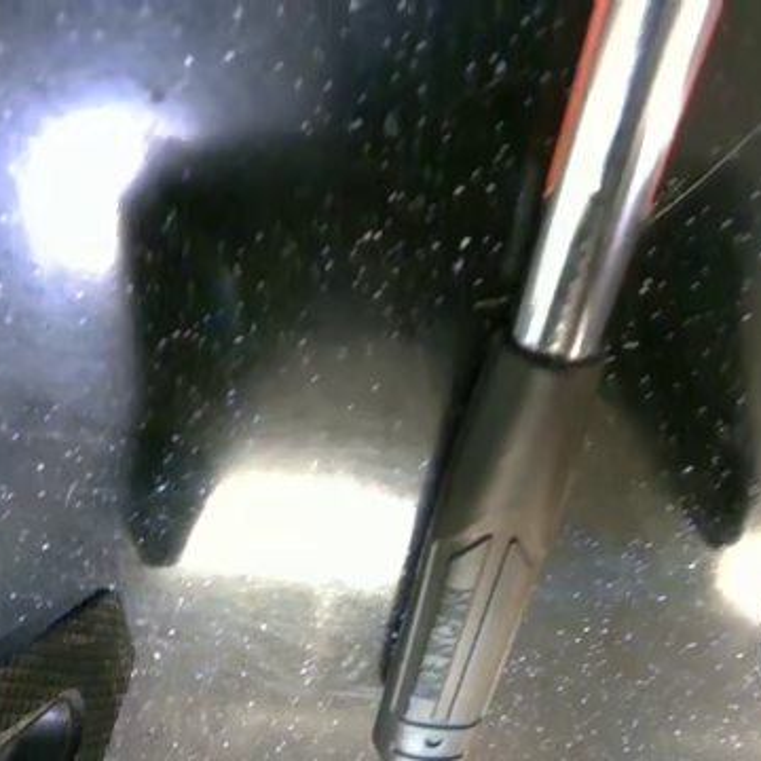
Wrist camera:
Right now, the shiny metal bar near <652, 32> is 75mm from the gripper tips.
